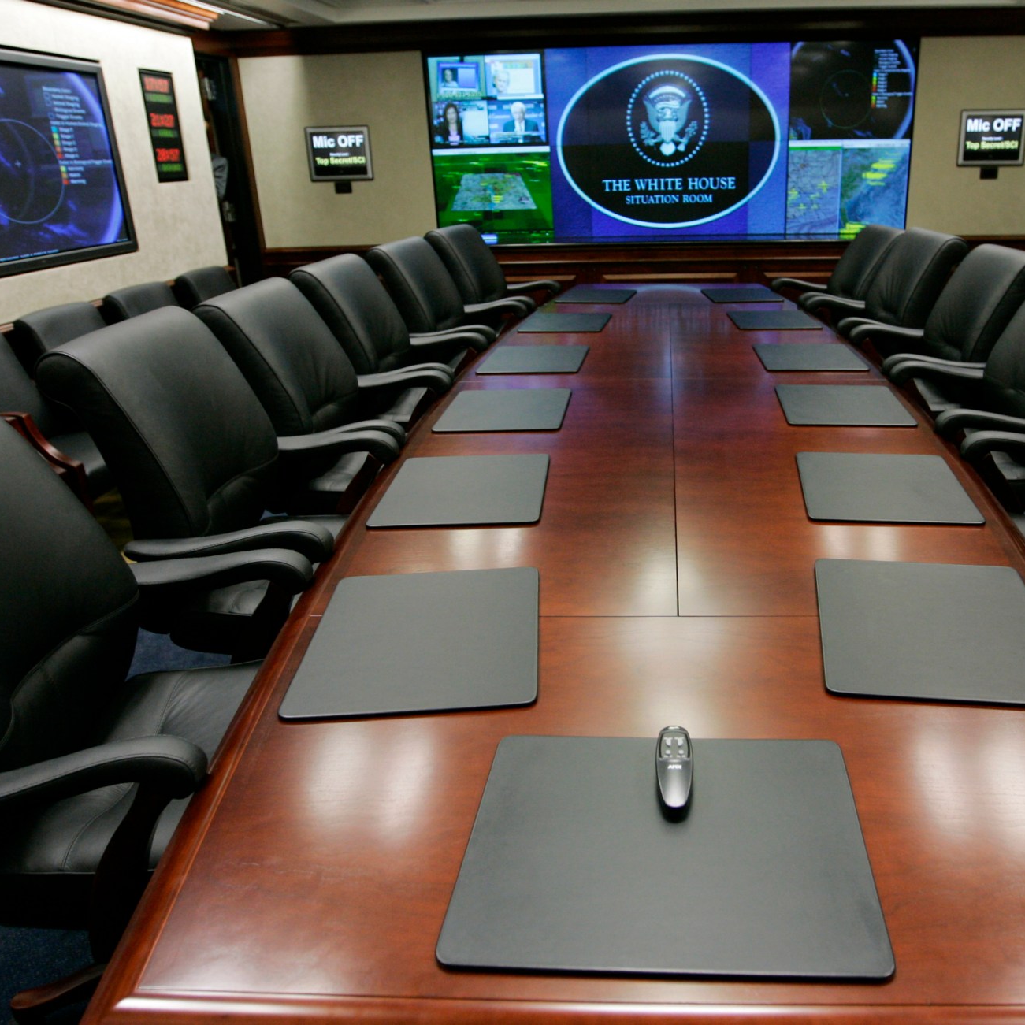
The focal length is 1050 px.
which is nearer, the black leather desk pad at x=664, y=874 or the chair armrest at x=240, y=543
The black leather desk pad.
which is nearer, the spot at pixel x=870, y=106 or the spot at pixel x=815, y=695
The spot at pixel x=815, y=695.
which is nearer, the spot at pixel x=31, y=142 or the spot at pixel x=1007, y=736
The spot at pixel x=1007, y=736.
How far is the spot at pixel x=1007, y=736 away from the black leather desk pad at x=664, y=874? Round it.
2 ft.
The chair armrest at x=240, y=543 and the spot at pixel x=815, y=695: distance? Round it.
4 ft.
